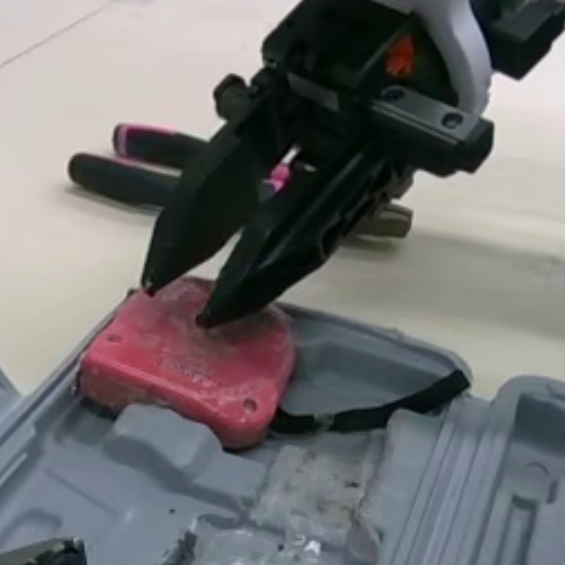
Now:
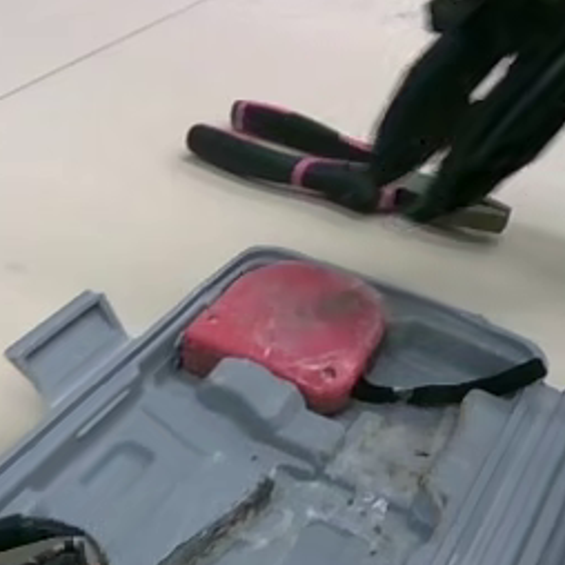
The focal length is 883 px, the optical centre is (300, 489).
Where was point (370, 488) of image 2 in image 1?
[300, 530]
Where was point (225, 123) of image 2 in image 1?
[108, 149]
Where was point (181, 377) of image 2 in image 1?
[82, 431]
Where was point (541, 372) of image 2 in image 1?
[464, 383]
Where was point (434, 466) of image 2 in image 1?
[366, 497]
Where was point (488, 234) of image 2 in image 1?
[391, 240]
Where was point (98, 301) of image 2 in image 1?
out of view
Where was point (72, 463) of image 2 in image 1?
out of view
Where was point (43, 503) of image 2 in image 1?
out of view
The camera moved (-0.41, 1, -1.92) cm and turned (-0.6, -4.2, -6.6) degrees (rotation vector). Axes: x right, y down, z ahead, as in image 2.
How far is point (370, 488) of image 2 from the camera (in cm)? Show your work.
Match in image 1: (300, 530)
Lens distortion: small
With the camera's turn undone = (300, 530) rotated by (0.6, 4.2, 6.6) degrees = (360, 524)
Parallax in y = 524 - 488 = 36 px
Pixels from centre = 524 - 489 = 35 px
Depth = (focal length * move down - pixels from centre * move ahead) / parallax = (883 * 1 - 35 * (-1.92)) / 36 = (883 - (-67.2)) / 36 = 950.2 / 36 = 26.4 cm
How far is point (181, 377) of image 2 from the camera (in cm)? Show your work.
Match in image 1: (82, 431)
Lens distortion: small
With the camera's turn undone = (82, 431) rotated by (0.6, 4.2, 6.6) degrees = (158, 402)
Parallax in y = 402 - 377 = 25 px
Pixels from centre = 402 - 489 = -87 px
Depth = (focal length * move down - pixels from centre * move ahead) / parallax = (883 * 1 - (-87) * (-1.92)) / 25 = (883 - 167.04) / 25 = 715.96 / 25 = 28.6 cm
